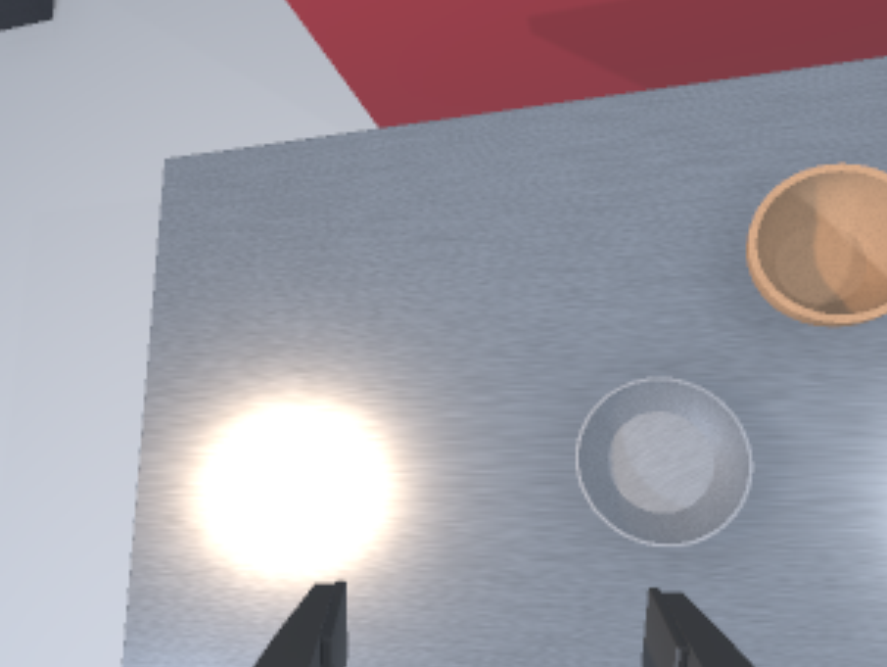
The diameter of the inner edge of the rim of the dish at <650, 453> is 0.09 m.
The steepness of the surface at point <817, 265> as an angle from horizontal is 0 deg.
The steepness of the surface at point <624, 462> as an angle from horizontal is 2 deg.
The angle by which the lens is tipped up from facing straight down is 19 deg.
